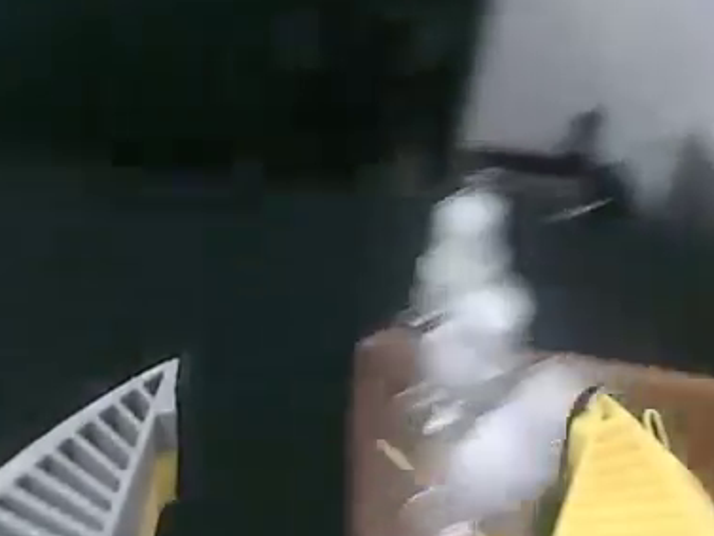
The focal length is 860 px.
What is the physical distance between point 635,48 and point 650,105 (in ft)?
0.314

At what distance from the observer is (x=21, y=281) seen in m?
0.439

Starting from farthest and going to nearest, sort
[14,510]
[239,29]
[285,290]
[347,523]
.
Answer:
[239,29] > [285,290] > [347,523] > [14,510]

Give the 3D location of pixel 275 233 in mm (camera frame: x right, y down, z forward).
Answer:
(-48, -20, 509)

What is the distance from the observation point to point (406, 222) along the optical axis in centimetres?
54.1

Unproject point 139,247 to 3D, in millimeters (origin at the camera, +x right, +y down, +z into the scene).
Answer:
(-123, -11, 478)

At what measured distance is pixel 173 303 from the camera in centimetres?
44.3

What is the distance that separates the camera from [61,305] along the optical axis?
42.9 cm

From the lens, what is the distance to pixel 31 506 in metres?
0.094

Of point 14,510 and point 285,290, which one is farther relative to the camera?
point 285,290

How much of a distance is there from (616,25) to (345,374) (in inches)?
46.46

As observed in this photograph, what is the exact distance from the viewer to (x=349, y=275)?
19.20 inches

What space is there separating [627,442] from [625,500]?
14mm

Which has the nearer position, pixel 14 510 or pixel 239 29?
pixel 14 510

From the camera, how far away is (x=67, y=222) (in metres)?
0.485

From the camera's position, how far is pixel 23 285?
43.6 centimetres

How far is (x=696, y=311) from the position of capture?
51.6 cm

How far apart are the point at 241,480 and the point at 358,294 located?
14.3 cm

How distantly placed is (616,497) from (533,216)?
474 mm

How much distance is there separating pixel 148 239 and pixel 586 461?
15.68 inches

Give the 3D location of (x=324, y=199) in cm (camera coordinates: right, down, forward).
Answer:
(-2.0, -4.3, 54.7)

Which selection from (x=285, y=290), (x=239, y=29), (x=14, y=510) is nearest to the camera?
(x=14, y=510)

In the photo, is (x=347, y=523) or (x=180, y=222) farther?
(x=180, y=222)
